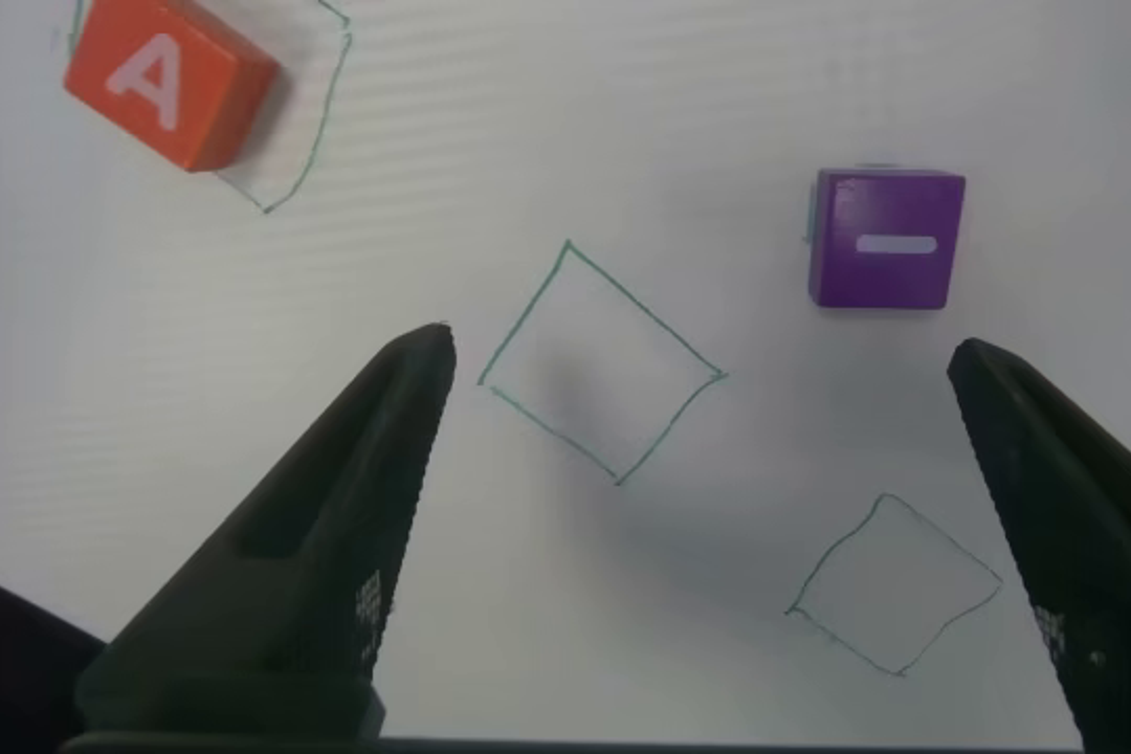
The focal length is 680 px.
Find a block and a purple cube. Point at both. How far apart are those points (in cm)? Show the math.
Block: pixel (172, 74), depth ≈ 14.3 cm
Purple cube: pixel (884, 208), depth ≈ 14.7 cm
Difference in the image plane ≈ 15.5 cm
Depth difference = 14.7 − 14.3 = 0.4 cm
Total distance = √(difference in the image plane² + depth difference²) = √(15.5² + 0.4²) = 15.5 cm
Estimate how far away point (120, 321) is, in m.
0.181
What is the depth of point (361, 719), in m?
0.067
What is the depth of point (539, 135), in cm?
15.9
